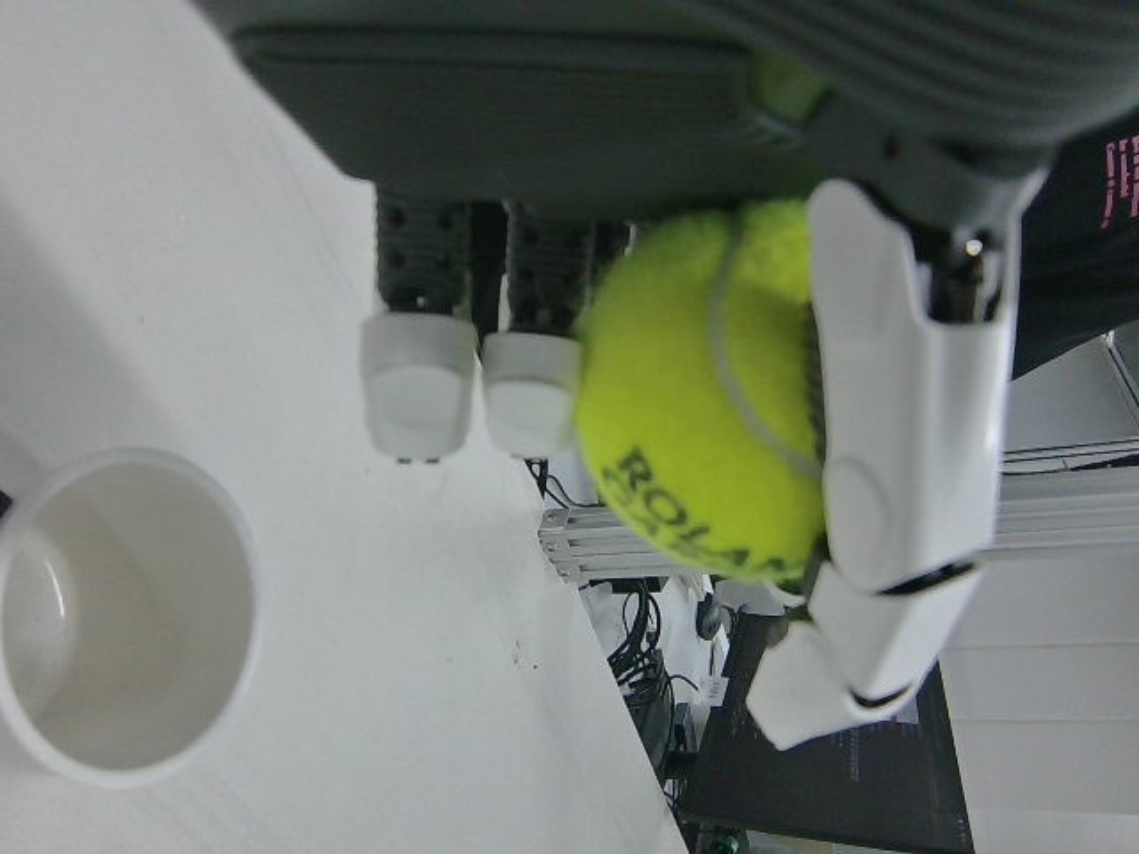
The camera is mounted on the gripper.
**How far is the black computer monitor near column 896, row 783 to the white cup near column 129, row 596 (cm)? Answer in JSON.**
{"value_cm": 91.1}

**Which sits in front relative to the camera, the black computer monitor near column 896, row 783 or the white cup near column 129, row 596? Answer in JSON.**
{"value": "white cup"}

